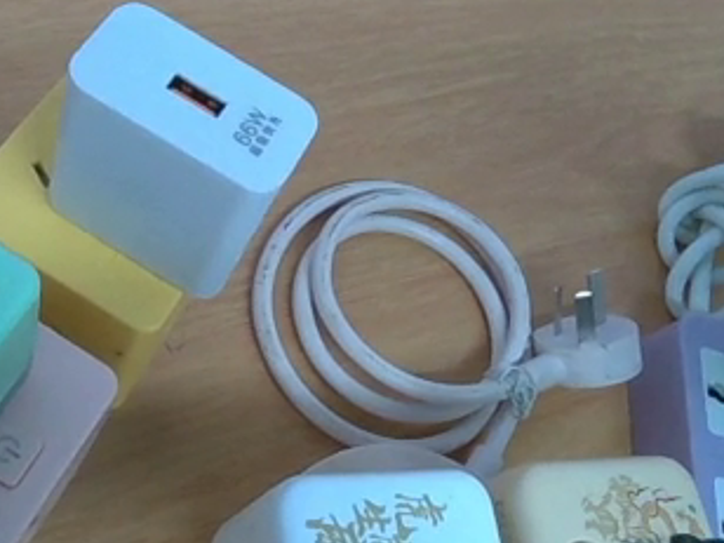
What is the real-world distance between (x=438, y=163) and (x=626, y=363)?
11.1 cm

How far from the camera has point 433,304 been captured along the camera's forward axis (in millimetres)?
358

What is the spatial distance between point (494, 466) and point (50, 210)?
0.18m

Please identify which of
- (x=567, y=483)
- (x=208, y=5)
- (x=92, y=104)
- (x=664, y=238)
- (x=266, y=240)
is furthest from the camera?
(x=664, y=238)

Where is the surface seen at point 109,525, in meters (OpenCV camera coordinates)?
(-0.077, 0.077, 0.272)

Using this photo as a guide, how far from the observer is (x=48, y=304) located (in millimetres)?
216

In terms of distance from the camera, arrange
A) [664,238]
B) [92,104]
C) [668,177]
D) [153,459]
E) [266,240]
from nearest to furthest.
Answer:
[92,104] → [153,459] → [266,240] → [664,238] → [668,177]

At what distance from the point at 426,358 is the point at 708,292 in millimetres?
131

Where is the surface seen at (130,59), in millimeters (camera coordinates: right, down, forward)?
(-48, -43, 184)

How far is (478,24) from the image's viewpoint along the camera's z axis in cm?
44.2

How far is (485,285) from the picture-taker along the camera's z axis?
362 millimetres

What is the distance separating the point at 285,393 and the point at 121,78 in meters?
0.16

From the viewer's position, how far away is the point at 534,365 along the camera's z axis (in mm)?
335

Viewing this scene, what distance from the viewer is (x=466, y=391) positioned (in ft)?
1.06

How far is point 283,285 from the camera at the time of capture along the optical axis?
13.11 inches

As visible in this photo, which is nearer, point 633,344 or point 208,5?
point 633,344

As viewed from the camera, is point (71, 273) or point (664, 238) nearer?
point (71, 273)

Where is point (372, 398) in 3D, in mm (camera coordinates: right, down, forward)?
(3, 43, 317)

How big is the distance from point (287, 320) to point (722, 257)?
19.4 centimetres

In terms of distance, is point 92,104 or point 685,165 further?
point 685,165

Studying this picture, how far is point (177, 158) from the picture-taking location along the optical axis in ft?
0.59

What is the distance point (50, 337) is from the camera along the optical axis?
7.90 inches

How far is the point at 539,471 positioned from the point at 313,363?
104 millimetres
